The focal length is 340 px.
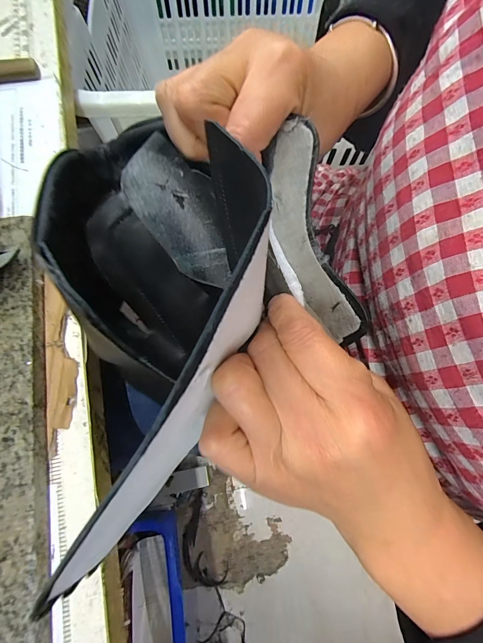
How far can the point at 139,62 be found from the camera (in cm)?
86.9

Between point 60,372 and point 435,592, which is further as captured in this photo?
point 60,372

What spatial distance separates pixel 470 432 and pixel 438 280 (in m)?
0.068

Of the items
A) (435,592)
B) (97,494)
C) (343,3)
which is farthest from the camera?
(97,494)

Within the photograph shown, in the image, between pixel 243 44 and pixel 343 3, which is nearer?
pixel 243 44

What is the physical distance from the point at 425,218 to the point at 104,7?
0.851 meters

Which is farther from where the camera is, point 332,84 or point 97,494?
point 97,494

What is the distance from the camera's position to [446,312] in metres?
0.147

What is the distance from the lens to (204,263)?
0.198 m

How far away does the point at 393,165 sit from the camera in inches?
7.12

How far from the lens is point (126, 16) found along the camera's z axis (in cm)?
77.1

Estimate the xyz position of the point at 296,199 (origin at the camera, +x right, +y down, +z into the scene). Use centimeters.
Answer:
(2.9, -6.5, 18.0)

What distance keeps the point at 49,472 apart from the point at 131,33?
974 mm

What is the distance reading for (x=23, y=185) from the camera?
360 mm

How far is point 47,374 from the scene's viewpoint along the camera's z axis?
0.305 metres

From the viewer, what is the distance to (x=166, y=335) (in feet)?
0.769

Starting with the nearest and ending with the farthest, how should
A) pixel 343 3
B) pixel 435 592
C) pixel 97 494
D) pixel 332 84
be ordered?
pixel 435 592 < pixel 332 84 < pixel 343 3 < pixel 97 494

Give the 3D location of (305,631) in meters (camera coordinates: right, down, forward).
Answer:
(0.167, 0.803, 0.893)

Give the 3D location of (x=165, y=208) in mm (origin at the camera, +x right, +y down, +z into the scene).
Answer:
(-42, -63, 190)

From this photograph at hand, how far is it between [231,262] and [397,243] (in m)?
0.091

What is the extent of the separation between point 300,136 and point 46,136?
13.36 inches

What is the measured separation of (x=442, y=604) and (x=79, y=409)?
282 millimetres

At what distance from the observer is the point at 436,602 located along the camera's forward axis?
0.163 m
